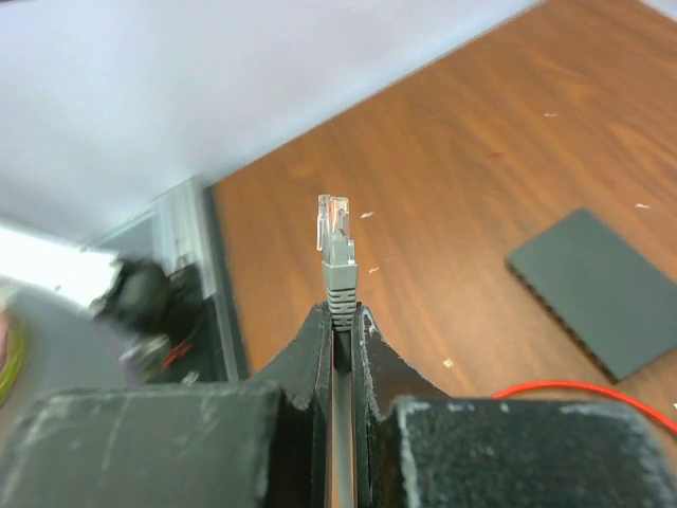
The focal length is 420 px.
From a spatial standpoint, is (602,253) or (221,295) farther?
(221,295)

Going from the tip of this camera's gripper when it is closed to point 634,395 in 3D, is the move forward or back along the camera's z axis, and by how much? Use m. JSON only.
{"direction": "forward", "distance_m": 0.226}

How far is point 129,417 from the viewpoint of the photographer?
32 mm

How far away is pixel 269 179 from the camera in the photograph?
0.69 metres

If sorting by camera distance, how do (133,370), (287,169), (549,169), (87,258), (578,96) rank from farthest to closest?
(287,169), (133,370), (578,96), (549,169), (87,258)

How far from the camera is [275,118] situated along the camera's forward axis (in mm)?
712

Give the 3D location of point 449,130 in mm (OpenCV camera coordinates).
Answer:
(147, -187, 597)

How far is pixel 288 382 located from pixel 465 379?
392mm

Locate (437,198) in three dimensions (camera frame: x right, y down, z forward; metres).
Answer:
(0.120, -0.082, 0.550)

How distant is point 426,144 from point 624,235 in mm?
280

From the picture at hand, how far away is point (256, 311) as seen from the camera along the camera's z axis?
1.877 ft

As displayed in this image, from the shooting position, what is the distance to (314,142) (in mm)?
689

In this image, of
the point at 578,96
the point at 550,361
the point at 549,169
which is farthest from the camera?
the point at 578,96

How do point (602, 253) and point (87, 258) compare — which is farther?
point (87, 258)

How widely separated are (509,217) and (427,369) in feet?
0.68

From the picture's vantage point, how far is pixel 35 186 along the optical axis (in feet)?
2.19

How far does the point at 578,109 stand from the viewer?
53.6 cm

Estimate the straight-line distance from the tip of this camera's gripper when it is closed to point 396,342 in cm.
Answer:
34.3

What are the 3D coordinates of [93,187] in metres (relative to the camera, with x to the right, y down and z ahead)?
(-0.432, -0.124, 0.703)

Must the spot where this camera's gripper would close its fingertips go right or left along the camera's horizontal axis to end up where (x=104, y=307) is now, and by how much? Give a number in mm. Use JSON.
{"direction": "left", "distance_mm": 264}

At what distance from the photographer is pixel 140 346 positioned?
1.961 feet

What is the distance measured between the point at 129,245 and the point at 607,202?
72.9cm

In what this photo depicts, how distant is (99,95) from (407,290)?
20.33 inches

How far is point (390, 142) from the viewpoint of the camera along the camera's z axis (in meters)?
0.63

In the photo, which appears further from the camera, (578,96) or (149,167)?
(149,167)

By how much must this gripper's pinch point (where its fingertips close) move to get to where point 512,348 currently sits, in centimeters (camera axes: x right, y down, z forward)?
(17.4, 7.4, 28.2)

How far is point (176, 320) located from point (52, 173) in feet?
1.16
